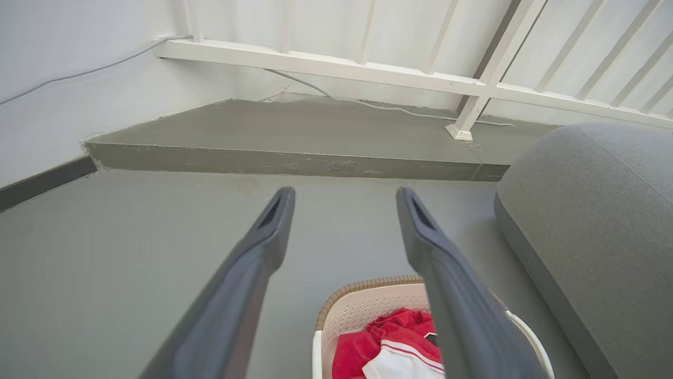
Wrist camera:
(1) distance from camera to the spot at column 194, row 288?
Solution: Roughly 419 millimetres from the viewpoint.
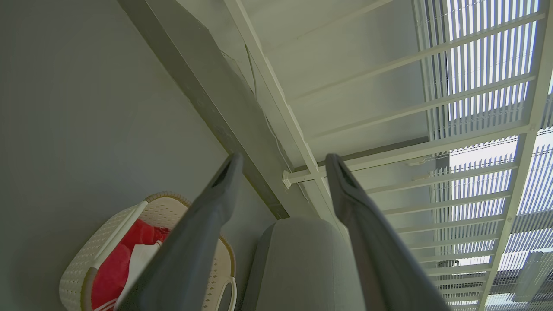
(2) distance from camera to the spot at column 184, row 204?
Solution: Roughly 406 millimetres from the viewpoint.
